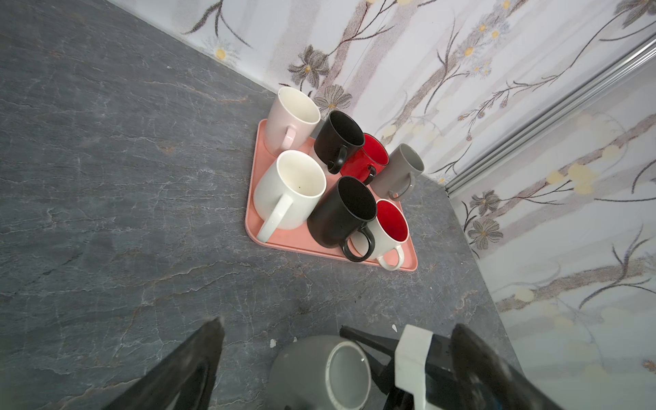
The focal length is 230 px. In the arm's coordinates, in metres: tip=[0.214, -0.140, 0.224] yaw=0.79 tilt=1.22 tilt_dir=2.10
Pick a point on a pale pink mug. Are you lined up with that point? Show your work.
Pale pink mug: at (289, 121)
Spot straight below the gripper: (211, 375)
Offset right in the image ≈ 0.004 m
Offset up in the image ≈ 0.310 m
Image right, in the arm's axes = (cos(yaw), sin(yaw)) = (cos(0.79), sin(0.79)) = (0.704, 0.710)
Image up, in the arm's axes = (-sin(yaw), cos(yaw)) = (-0.710, 0.704)
Move = offset right · image right + offset up · image up = 0.004 · (0.704, 0.710) + 0.310 · (-0.710, 0.704) = (-0.217, 0.221) m
New position = tip + move = (0.214, -0.140) + (-0.217, 0.221) = (-0.003, 0.081) m
Distance to move = √((-0.217)² + 0.221²) = 0.310 m
Lined up (within 0.02 m)? 0.310 ≥ 0.02, so no
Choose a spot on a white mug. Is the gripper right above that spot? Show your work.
White mug: at (287, 191)
Spot straight below the gripper: (211, 375)
Offset right in the image ≈ 0.021 m
Offset up in the image ≈ 0.183 m
Image right, in the arm's axes = (cos(yaw), sin(yaw)) = (cos(0.79), sin(0.79)) = (0.704, 0.710)
Image up, in the arm's axes = (-sin(yaw), cos(yaw)) = (-0.710, 0.704)
Move = offset right · image right + offset up · image up = 0.021 · (0.704, 0.710) + 0.183 · (-0.710, 0.704) = (-0.115, 0.144) m
New position = tip + move = (0.214, -0.140) + (-0.115, 0.144) = (0.099, 0.004) m
Distance to move = √((-0.115)² + 0.144²) = 0.184 m
Lined up (within 0.02 m)? 0.184 ≥ 0.02, so no
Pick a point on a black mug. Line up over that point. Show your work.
Black mug: at (341, 217)
Spot straight below the gripper: (211, 375)
Offset right in the image ≈ 0.112 m
Offset up in the image ≈ 0.183 m
Image right, in the arm's axes = (cos(yaw), sin(yaw)) = (cos(0.79), sin(0.79)) = (0.704, 0.710)
Image up, in the arm's axes = (-sin(yaw), cos(yaw)) = (-0.710, 0.704)
Move = offset right · image right + offset up · image up = 0.112 · (0.704, 0.710) + 0.183 · (-0.710, 0.704) = (-0.051, 0.208) m
New position = tip + move = (0.214, -0.140) + (-0.051, 0.208) = (0.163, 0.068) m
Distance to move = √((-0.051)² + 0.208²) = 0.214 m
Lined up already (within 0.02 m)? 0.214 ≥ 0.02, so no
